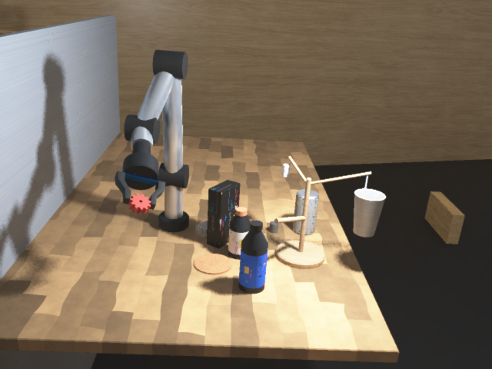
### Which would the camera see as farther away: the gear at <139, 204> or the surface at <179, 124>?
surface at <179, 124>

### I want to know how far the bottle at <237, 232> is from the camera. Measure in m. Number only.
1.24

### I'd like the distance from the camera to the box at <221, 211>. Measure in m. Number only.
1.28

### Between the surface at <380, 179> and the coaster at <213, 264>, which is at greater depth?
surface at <380, 179>

